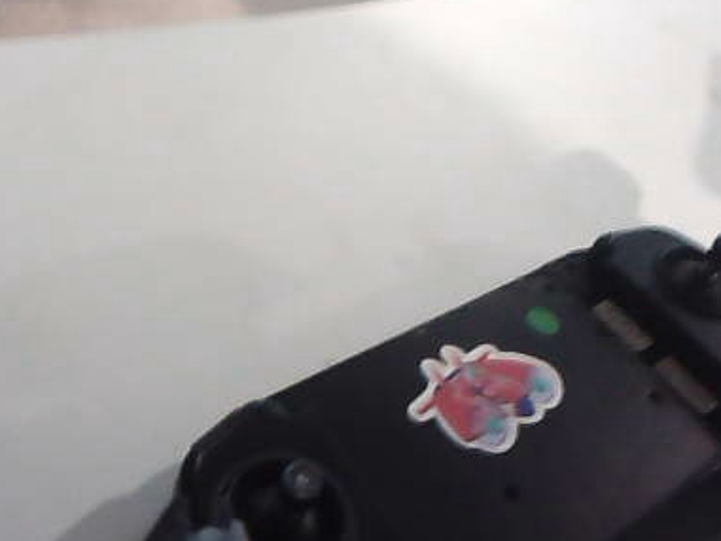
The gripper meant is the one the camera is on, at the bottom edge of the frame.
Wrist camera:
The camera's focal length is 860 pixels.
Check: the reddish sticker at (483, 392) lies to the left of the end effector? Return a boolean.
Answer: False
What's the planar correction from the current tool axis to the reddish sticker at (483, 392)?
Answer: The gripper should go 2.7 in right and 3.9 in down.
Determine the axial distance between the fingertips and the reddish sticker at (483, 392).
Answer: The reddish sticker at (483, 392): 5.1 in.
